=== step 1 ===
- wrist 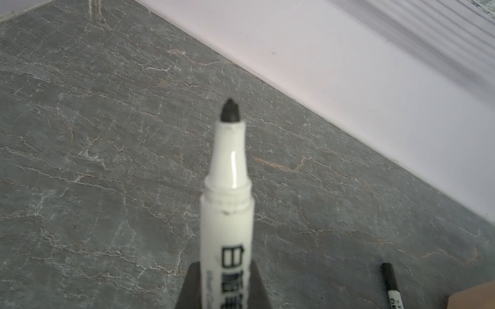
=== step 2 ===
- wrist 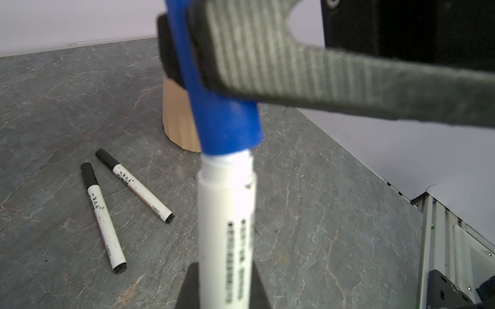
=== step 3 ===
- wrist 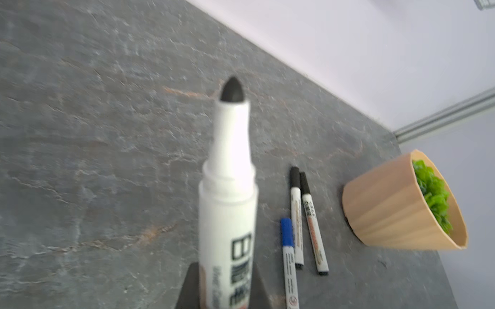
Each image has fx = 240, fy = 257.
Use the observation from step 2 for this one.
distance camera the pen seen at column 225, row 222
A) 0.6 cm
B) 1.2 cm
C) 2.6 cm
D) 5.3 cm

D) 5.3 cm

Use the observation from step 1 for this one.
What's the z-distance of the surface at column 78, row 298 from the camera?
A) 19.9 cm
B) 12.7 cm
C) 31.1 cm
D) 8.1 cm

A) 19.9 cm

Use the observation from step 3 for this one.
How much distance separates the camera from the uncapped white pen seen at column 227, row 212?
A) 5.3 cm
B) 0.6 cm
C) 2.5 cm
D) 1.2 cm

A) 5.3 cm

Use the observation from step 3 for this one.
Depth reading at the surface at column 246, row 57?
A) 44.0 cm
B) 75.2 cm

A) 44.0 cm

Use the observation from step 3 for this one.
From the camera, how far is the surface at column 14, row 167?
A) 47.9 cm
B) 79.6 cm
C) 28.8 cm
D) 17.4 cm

D) 17.4 cm

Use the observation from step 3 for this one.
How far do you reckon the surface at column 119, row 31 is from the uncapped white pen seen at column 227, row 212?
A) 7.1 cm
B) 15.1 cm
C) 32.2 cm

C) 32.2 cm

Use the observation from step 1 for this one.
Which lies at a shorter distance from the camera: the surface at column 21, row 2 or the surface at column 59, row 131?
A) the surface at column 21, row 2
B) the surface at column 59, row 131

B) the surface at column 59, row 131

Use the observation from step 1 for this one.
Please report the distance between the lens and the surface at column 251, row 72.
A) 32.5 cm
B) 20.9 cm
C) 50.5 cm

C) 50.5 cm

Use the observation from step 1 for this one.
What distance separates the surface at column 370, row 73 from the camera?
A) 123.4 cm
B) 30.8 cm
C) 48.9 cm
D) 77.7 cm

C) 48.9 cm

